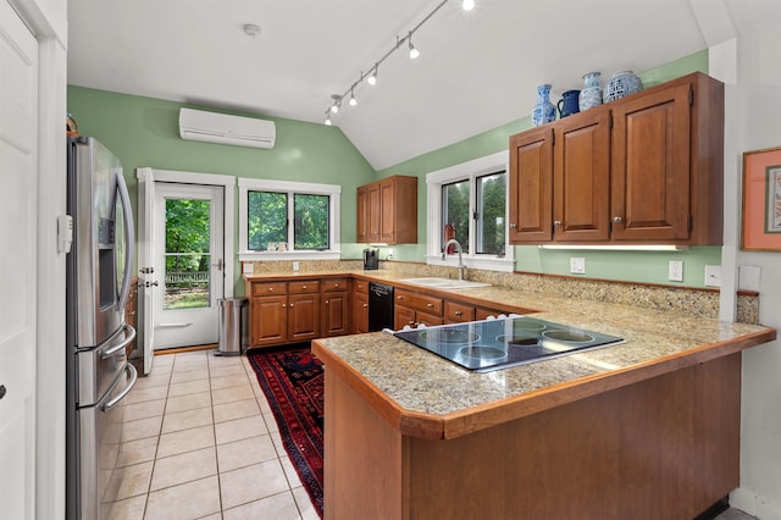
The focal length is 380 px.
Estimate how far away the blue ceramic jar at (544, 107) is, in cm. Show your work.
Opposite edges: (544, 84), (544, 124)
Real span ≈ 27.7 cm
Span in the image = 124 − 84 = 40 px
Distance = focal length × real span / span in the image = 380 × 27.7 / 40 = 263.1 cm
